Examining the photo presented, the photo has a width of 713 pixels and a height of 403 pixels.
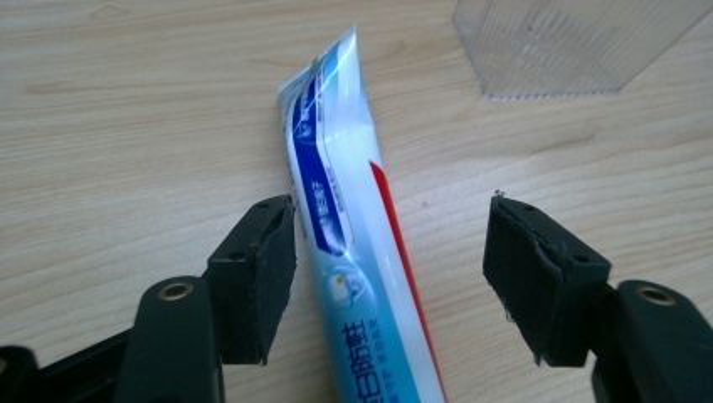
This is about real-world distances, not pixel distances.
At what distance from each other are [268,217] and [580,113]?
225mm

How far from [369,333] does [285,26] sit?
0.201 metres

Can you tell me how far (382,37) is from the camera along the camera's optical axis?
241 millimetres

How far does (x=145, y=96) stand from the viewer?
200 mm

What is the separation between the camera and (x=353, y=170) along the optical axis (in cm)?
15.9

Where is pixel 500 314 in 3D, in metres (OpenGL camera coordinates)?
(0.066, -0.052, -0.168)

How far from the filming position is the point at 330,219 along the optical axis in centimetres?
14.2

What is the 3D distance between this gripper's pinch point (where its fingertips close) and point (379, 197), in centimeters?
4.4

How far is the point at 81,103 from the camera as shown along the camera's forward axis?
7.64 inches

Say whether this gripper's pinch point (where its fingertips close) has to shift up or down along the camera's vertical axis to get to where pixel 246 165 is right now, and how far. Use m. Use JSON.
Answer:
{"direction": "up", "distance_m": 0.026}

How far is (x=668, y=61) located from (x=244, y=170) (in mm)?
304

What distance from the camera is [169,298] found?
0.065m

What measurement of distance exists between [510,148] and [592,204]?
0.054m

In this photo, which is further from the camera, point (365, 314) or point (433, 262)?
point (433, 262)

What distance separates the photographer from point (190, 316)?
60 mm

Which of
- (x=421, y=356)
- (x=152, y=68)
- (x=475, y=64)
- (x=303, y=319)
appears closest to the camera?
(x=421, y=356)

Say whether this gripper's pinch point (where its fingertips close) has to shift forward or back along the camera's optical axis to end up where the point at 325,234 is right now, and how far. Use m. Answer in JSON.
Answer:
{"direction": "forward", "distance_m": 0.026}

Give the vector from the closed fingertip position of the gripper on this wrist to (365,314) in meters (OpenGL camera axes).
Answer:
(-0.007, -0.032, -0.012)

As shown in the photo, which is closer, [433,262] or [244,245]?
[244,245]

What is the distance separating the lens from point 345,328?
0.125m

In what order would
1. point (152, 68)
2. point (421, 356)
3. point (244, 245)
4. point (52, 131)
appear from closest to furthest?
point (244, 245) → point (421, 356) → point (52, 131) → point (152, 68)

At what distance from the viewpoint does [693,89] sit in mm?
250

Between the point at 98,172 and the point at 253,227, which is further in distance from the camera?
the point at 98,172

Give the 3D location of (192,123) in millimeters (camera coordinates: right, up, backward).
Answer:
(-89, 42, -196)

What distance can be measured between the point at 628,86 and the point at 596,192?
97 mm

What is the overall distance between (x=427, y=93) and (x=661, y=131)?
0.152 meters

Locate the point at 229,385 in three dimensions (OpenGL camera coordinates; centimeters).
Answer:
(-5.1, -7.3, -14.5)
